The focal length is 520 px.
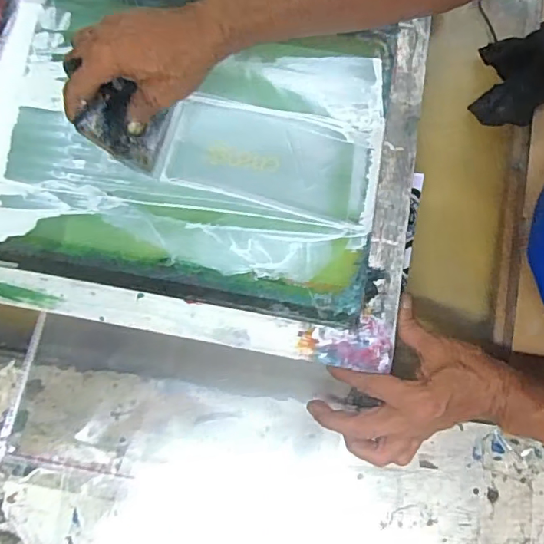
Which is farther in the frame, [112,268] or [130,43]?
[112,268]

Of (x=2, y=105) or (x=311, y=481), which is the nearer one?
(x=311, y=481)

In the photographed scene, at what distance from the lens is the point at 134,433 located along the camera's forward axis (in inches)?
19.91

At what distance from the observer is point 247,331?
0.45 metres

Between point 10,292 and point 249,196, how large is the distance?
0.22m

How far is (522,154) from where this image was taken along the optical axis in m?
0.48

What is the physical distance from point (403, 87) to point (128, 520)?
45.5cm

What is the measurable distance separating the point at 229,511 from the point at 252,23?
408mm

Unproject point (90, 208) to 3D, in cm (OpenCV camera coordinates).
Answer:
(-16.8, -6.5, 52.7)

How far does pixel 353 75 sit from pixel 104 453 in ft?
1.39

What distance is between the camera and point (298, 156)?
497 millimetres

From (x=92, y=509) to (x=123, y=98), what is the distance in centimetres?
35.7

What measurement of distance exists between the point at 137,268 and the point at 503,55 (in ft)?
1.35

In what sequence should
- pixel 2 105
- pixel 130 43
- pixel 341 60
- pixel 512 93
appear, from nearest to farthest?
pixel 130 43 < pixel 512 93 < pixel 341 60 < pixel 2 105

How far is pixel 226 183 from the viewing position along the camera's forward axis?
509 mm

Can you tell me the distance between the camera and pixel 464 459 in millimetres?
454

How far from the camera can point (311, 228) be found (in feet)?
1.60

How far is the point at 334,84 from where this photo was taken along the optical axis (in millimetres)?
500

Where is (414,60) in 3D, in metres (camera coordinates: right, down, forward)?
(0.133, -0.198, 0.449)

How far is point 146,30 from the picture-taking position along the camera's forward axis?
1.314 ft

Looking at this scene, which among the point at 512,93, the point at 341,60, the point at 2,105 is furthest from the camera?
the point at 2,105

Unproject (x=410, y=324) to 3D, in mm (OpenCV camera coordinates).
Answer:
(122, 44, 438)

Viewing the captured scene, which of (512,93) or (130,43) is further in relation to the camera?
(512,93)
